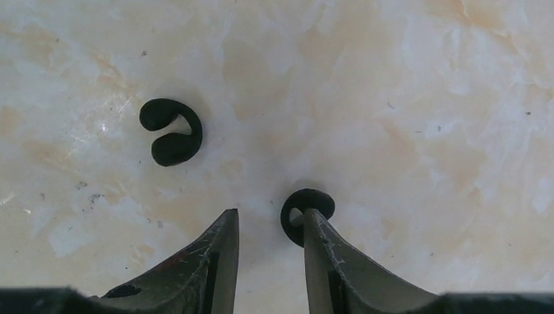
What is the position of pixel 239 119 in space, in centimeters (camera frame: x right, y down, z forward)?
(-1.6, -1.6, 16.4)

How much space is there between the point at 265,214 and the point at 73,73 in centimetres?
9.7

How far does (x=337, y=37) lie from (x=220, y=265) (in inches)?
4.61

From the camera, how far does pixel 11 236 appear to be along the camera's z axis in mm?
149

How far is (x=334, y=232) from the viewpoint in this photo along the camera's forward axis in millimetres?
111

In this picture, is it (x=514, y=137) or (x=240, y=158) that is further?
(x=514, y=137)

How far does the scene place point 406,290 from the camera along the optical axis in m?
0.071

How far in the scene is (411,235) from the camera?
0.633 ft

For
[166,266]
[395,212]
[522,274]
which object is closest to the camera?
[166,266]

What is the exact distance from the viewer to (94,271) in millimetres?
159

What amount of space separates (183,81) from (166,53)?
12mm

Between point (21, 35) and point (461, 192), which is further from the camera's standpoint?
point (461, 192)

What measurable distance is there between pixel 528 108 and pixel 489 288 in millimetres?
102

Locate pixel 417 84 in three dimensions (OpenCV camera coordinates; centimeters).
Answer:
(6.8, -3.5, 18.1)

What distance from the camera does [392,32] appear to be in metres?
0.174

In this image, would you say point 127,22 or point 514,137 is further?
point 514,137

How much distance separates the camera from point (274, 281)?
17.9cm

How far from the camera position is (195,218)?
0.543 feet

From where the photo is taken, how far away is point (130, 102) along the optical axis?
152 millimetres

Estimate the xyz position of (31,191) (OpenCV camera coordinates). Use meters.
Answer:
(-0.096, 0.014, 0.149)

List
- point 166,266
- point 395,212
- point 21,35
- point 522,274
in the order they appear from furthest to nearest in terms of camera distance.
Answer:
point 522,274, point 395,212, point 21,35, point 166,266

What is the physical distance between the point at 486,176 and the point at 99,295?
0.197 metres

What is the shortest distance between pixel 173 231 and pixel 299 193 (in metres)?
0.058
